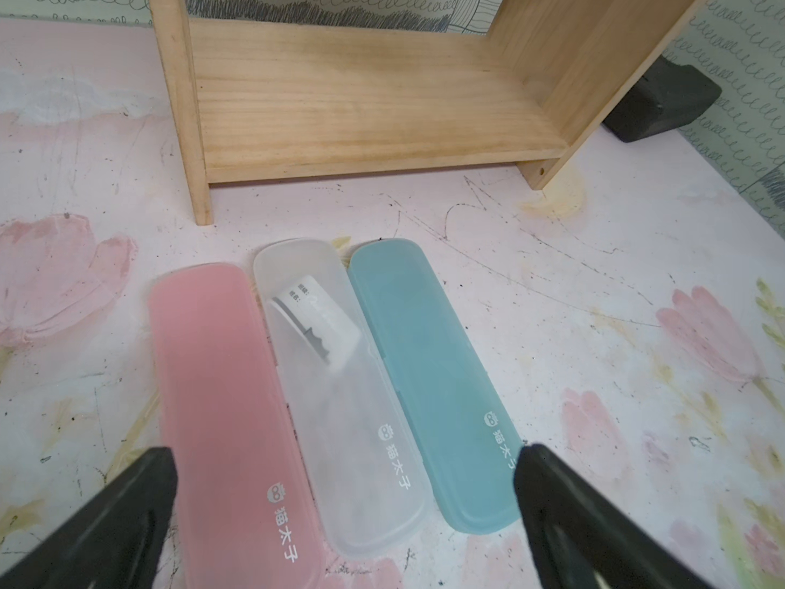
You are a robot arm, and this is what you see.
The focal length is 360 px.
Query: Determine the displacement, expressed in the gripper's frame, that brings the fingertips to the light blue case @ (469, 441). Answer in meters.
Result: right: 0.088 meters, then down: 0.135 meters, then forward: 0.113 meters
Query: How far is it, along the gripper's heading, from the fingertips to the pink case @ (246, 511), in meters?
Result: roughly 0.068 meters
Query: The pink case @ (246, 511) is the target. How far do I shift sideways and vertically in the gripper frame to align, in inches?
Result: left: 2.3 inches, then down: 5.3 inches
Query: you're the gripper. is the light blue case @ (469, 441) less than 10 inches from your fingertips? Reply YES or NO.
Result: YES
